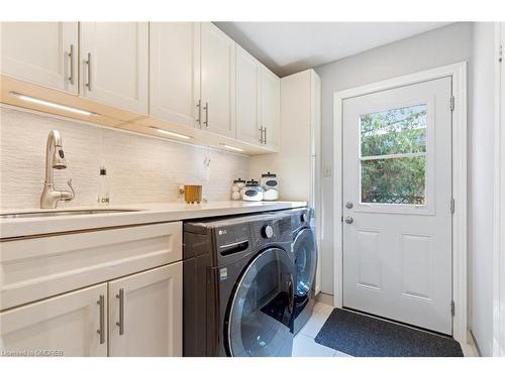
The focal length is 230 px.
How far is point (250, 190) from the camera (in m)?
2.080
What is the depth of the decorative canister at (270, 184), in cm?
223.6
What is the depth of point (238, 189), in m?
2.242
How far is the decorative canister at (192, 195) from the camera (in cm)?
169.4
